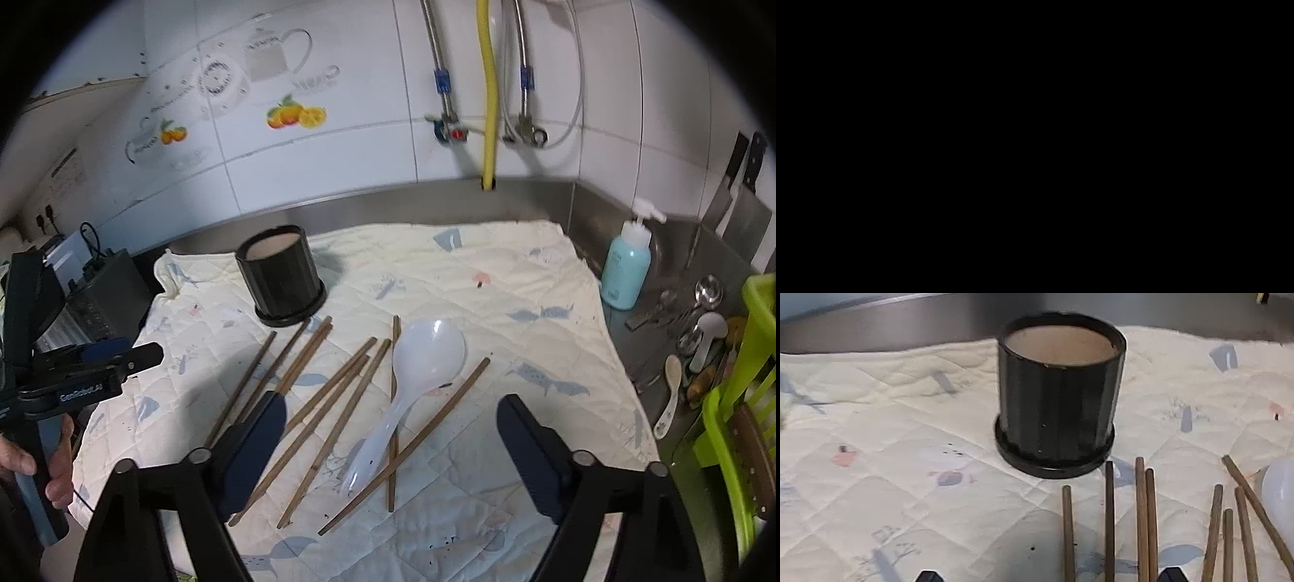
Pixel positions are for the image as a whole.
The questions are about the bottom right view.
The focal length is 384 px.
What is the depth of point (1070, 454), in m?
0.319
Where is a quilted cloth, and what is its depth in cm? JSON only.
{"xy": [862, 478], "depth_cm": 31.8}
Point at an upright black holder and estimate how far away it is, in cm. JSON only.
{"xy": [1058, 403], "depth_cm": 27.8}
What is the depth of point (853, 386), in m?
0.377
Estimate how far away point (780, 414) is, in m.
0.353
